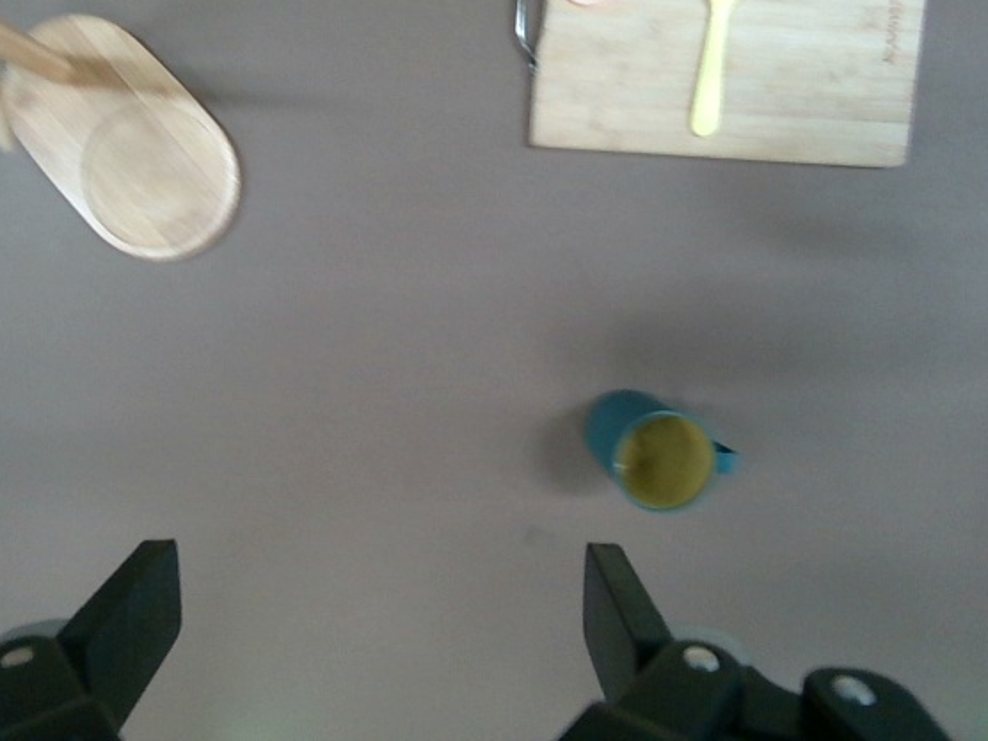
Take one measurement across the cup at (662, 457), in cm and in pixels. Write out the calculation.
Physical span ≈ 11.5 cm
Edge pixels: (598, 401), (702, 492)
Span in the image = √((702 - 598)² + (492 - 401)²) = 138 px
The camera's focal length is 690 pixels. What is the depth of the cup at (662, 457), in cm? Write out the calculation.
Distance = focal length × physical span / span in the image = 690 × 11.5 / 138 = 57.5 cm
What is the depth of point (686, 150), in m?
0.59
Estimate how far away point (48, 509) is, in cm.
61.7
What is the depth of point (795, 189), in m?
0.61
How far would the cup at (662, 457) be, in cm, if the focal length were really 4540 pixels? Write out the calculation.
Distance = focal length × physical span / span in the image = 4540 × 11.5 / 138 = 378.3 cm
